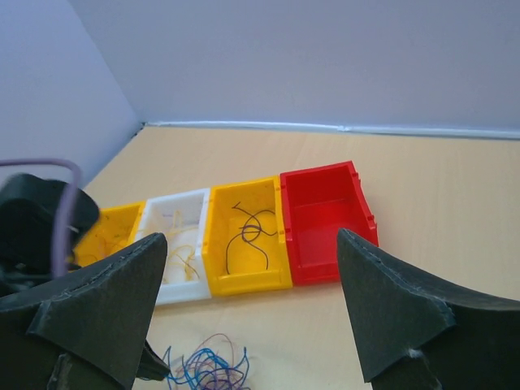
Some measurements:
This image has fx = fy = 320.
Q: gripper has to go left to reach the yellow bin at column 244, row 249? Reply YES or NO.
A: YES
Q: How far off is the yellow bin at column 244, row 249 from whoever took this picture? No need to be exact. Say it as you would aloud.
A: twenty-one inches
